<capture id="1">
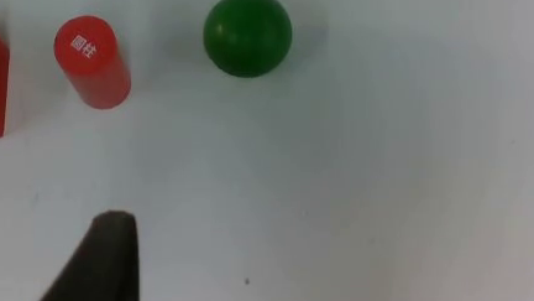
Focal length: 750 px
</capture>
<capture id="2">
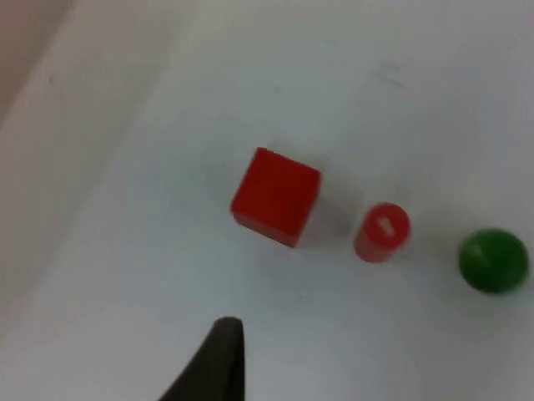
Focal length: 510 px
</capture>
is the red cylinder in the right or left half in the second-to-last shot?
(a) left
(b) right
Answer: (a) left
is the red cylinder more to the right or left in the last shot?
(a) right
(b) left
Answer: (a) right
